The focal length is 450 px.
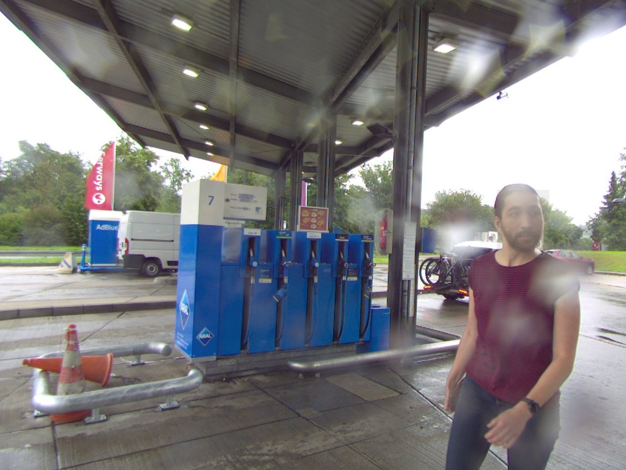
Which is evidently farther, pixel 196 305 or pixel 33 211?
pixel 33 211

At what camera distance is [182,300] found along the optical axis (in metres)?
4.74

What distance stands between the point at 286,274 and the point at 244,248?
597 millimetres

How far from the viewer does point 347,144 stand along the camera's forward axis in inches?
758

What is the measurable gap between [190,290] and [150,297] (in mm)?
5591

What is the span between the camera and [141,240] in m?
17.2

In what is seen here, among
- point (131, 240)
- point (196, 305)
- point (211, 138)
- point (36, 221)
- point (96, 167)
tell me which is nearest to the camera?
point (196, 305)

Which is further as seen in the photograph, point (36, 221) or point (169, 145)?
point (36, 221)

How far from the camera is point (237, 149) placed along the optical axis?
22.4 metres

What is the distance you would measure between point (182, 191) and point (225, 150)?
18085 millimetres

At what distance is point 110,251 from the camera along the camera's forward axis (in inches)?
757

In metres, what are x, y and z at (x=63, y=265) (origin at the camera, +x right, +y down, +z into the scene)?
(-10.01, 1.19, 18.34)

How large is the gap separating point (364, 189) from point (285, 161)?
44108mm

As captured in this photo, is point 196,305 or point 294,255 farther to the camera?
point 294,255

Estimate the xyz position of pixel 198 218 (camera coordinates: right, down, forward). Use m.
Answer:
(-1.16, -0.16, 4.62)

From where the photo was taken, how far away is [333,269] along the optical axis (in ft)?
17.9

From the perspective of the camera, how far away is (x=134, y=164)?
135 feet

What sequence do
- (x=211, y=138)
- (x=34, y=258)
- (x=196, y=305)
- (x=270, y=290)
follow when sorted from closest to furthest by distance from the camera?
(x=196, y=305), (x=270, y=290), (x=211, y=138), (x=34, y=258)

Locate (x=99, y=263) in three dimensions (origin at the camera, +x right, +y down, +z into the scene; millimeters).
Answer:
(-8759, 1156, 18779)

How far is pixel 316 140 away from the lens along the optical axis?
12.1 m

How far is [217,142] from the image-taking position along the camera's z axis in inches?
849

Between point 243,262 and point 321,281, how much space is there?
3.42 feet

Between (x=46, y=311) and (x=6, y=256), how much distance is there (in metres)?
17.5
